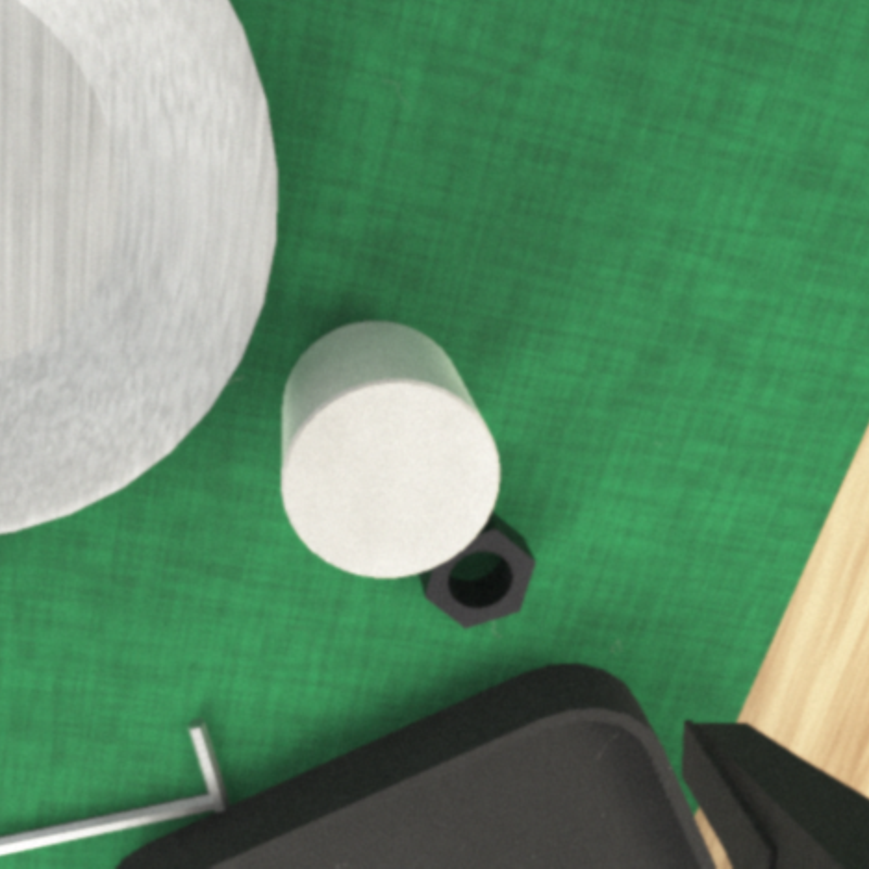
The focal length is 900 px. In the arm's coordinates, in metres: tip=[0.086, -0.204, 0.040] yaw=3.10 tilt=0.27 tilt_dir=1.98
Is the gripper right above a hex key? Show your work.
Hex key: at (108, 819)
Where the gripper would land: (319, 518)
Offset right in the picture ≈ -0.063 m
Offset up in the picture ≈ -0.113 m
Picture right, in the arm's axes = (cos(yaw), sin(yaw)) = (cos(3.10), sin(3.10)) = (-0.999, 0.042)
Picture up, in the arm's axes = (-sin(yaw), cos(yaw)) = (-0.042, -0.999)
Move = offset right × picture right + offset up × picture up = -0.063 × (-0.999, 0.042) + (-0.113) × (-0.042, -0.999) = (0.068, 0.110) m
Goal = tip + move = (0.086, -0.204) + (0.068, 0.110) = (0.154, -0.094) m
Distance to move = √(0.068² + 0.110²) = 0.129 m
Lined up (within 0.02 m)? 0.129 ≥ 0.02, so no
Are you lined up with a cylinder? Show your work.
Cylinder: at (384, 453)
Where the gripper would land: (319, 518)
Offset right in the picture ≈ 0.013 m
Offset up in the picture ≈ 0.014 m
Picture right, in the arm's axes = (cos(yaw), sin(yaw)) = (cos(3.10), sin(3.10)) = (-0.999, 0.042)
Picture up, in the arm's axes = (-sin(yaw), cos(yaw)) = (-0.042, -0.999)
Move = offset right × picture right + offset up × picture up = 0.013 × (-0.999, 0.042) + 0.014 × (-0.042, -0.999) = (-0.014, -0.013) m
Goal = tip + move = (0.086, -0.204) + (-0.014, -0.013) = (0.072, -0.217) m
Distance to move = √((-0.014)² + (-0.013)²) = 0.019 m
Lined up (within 0.02 m)? 0.019 < 0.02, so yes
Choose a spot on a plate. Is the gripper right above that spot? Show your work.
Plate: at (21, 241)
Where the gripper would land: (319, 518)
Offset right in the picture ≈ -0.061 m
Offset up in the picture ≈ 0.051 m
Picture right, in the arm's axes = (cos(yaw), sin(yaw)) = (cos(3.10), sin(3.10)) = (-0.999, 0.042)
Picture up, in the arm's axes = (-sin(yaw), cos(yaw)) = (-0.042, -0.999)
Move = offset right × picture right + offset up × picture up = -0.061 × (-0.999, 0.042) + 0.051 × (-0.042, -0.999) = (0.059, -0.054) m
Goal = tip + move = (0.086, -0.204) + (0.059, -0.054) = (0.145, -0.258) m
Distance to move = √(0.059² + (-0.054)²) = 0.080 m
Lined up (within 0.02 m)? 0.080 ≥ 0.02, so no
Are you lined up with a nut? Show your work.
Nut: at (488, 588)
Where the gripper would land: (319, 518)
Offset right in the picture ≈ 0.044 m
Offset up in the picture ≈ -0.043 m
Picture right, in the arm's axes = (cos(yaw), sin(yaw)) = (cos(3.10), sin(3.10)) = (-0.999, 0.042)
Picture up, in the arm's axes = (-sin(yaw), cos(yaw)) = (-0.042, -0.999)
Move = offset right × picture right + offset up × picture up = 0.044 × (-0.999, 0.042) + (-0.043) × (-0.042, -0.999) = (-0.042, 0.045) m
Goal = tip + move = (0.086, -0.204) + (-0.042, 0.045) = (0.044, -0.159) m
Distance to move = √((-0.042)² + 0.045²) = 0.062 m
Lined up (within 0.02 m)? 0.062 ≥ 0.02, so no
